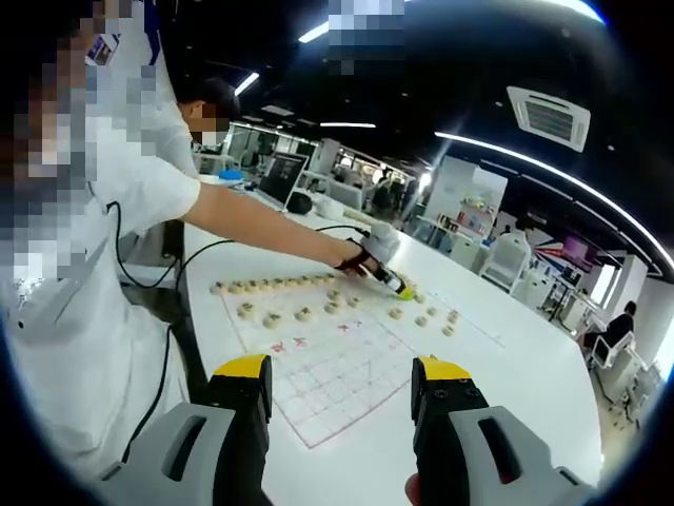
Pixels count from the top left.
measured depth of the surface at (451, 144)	4.17 meters
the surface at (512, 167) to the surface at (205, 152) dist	7.03 meters
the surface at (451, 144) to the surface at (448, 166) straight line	0.52 meters
